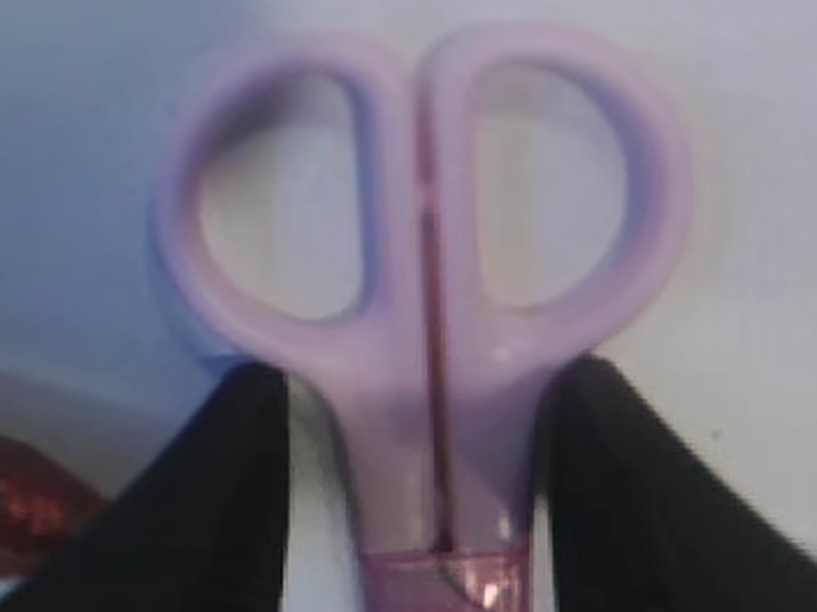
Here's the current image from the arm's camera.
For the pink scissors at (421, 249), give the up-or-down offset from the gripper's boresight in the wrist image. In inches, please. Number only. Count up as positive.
+0.9

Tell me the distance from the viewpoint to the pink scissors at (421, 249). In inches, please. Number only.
4.3

